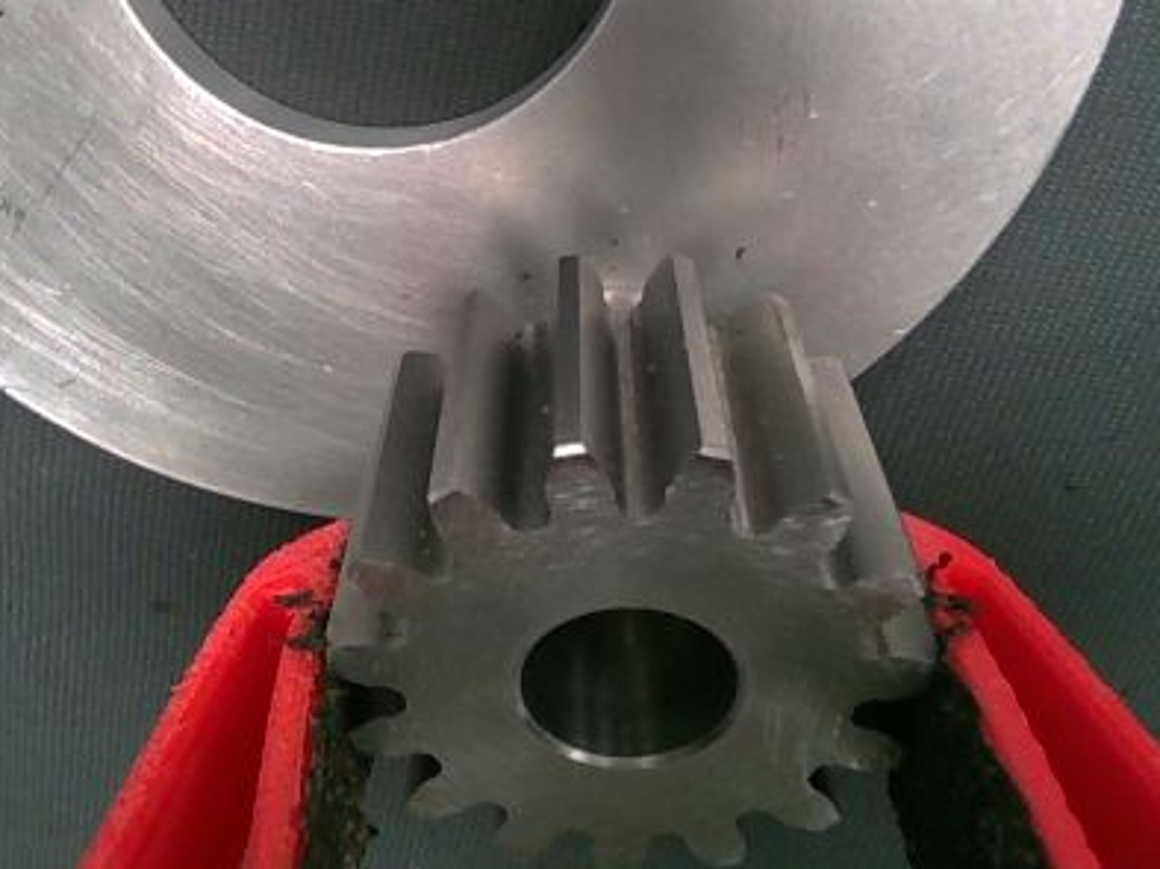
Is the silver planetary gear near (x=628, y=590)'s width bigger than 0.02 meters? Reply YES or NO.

YES

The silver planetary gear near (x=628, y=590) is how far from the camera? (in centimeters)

7.4 centimeters.

